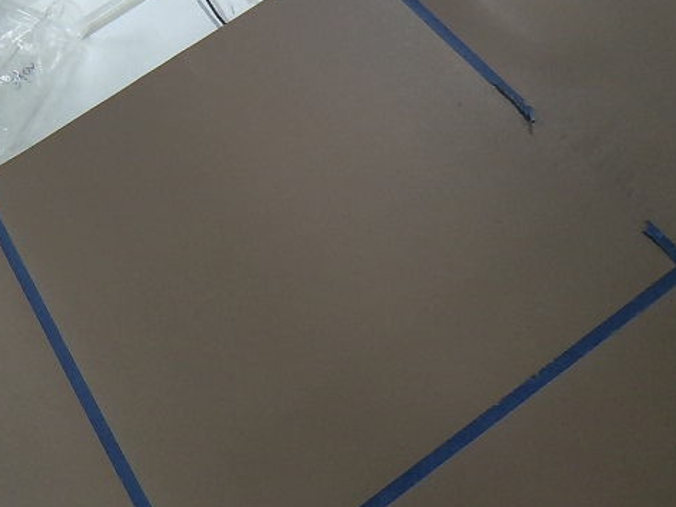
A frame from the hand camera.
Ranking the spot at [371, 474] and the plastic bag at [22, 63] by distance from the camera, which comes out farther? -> The plastic bag at [22, 63]
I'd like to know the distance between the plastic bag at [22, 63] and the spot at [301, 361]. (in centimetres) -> About 49.3 centimetres
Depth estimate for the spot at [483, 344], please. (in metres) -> About 0.469 metres
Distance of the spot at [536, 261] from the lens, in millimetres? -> About 488 millimetres
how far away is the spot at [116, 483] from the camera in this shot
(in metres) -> About 0.455 metres
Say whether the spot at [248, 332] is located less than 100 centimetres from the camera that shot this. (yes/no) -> Yes
